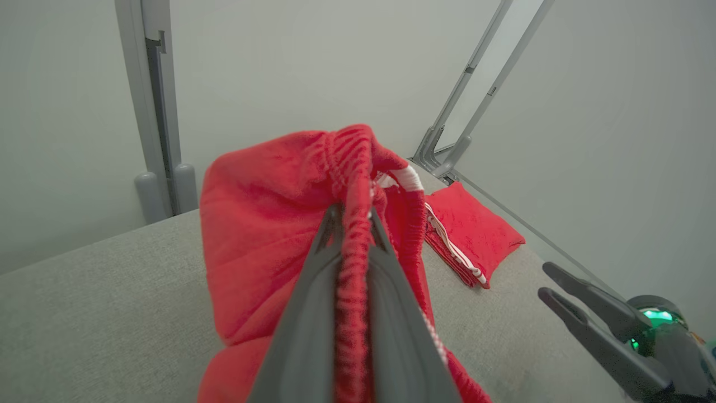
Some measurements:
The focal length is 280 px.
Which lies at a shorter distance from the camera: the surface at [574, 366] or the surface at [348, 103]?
the surface at [574, 366]
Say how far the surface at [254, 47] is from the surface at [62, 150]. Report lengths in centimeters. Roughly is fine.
35 centimetres
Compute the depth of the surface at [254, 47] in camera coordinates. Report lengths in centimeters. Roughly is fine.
50 centimetres
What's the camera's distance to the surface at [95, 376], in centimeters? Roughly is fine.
20 centimetres
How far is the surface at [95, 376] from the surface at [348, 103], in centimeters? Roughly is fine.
68 centimetres
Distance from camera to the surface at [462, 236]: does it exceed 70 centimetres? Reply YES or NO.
NO
